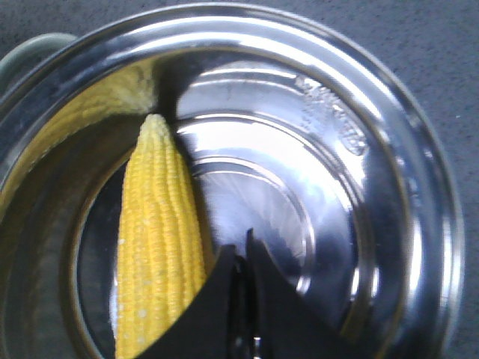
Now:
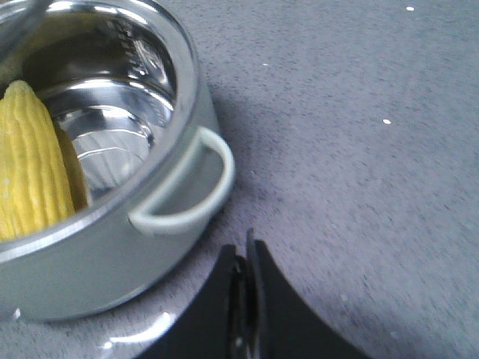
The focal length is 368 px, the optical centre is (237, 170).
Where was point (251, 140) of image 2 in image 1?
hidden
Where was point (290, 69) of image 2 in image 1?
out of view
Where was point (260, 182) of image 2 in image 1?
hidden
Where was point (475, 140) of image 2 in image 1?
out of view
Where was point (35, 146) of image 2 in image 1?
[178, 252]
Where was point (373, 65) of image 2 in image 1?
out of view
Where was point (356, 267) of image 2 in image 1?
out of view
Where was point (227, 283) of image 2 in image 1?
on the gripper
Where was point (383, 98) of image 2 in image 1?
out of view
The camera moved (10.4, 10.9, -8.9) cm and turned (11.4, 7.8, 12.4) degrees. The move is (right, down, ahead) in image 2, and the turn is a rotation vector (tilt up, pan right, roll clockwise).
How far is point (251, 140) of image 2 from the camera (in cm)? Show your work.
Match in image 1: hidden, so can't triangulate
Depth: about 37.2 cm
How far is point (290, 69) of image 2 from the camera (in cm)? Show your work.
Match in image 1: out of view, so can't triangulate
Depth: about 41.9 cm
